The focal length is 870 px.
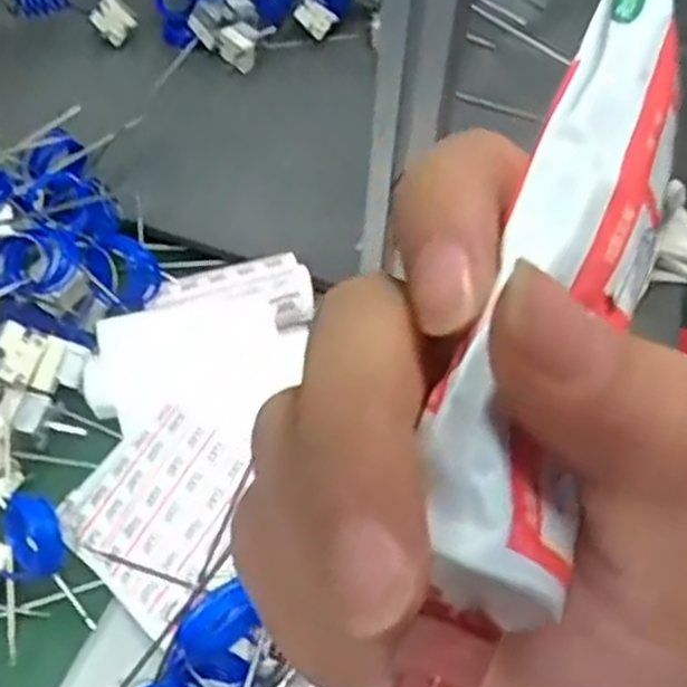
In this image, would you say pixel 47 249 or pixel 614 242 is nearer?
pixel 614 242

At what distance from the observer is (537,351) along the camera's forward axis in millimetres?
102

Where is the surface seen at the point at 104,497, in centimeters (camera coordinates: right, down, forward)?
(-13.9, 8.9, 50.3)

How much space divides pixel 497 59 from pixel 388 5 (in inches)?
17.56

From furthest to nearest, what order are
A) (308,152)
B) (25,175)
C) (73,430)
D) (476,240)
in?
(308,152) → (25,175) → (73,430) → (476,240)

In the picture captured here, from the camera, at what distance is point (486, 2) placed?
918 mm

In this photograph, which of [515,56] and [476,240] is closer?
[476,240]

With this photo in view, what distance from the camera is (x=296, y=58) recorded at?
837 mm

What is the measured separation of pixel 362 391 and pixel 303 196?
2.298 ft

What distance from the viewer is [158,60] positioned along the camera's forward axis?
0.830 meters

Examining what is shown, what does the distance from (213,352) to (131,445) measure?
0.075 meters

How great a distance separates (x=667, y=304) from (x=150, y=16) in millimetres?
566

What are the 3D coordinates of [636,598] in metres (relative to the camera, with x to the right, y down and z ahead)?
(0.040, 0.035, 0.121)

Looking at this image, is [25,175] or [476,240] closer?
[476,240]

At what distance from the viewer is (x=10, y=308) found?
1.877 ft

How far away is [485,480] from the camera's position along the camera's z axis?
106mm

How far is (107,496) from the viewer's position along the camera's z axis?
19.75 inches

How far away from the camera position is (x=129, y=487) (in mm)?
499

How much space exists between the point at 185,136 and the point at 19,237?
0.975 ft

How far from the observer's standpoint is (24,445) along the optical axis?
53.3 cm

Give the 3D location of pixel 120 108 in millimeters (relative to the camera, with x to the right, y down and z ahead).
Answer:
(-210, -221, 811)

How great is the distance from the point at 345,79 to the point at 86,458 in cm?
46.8

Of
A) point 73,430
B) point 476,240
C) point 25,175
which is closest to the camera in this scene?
point 476,240
